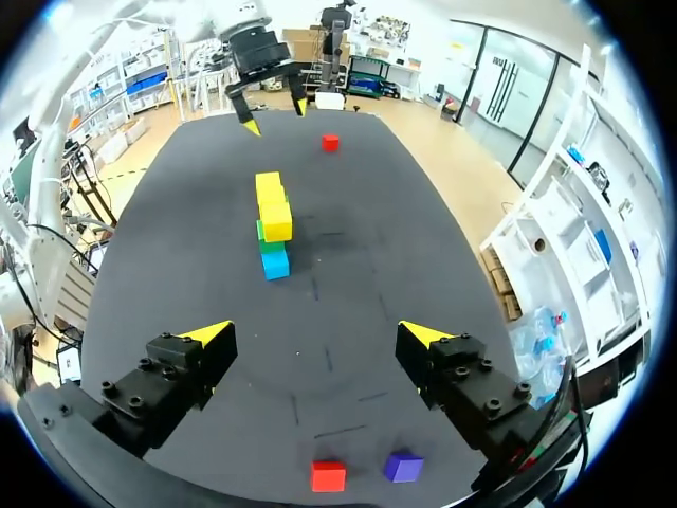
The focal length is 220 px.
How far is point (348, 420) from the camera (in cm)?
18.7
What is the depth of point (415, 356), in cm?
8.2
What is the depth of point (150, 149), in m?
1.71
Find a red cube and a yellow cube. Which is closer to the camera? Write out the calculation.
Red cube: at (330, 140), depth ≈ 46.3 cm
Yellow cube: at (276, 214), depth ≈ 23.0 cm
Depths: 23.0 < 46.3
Answer: yellow cube
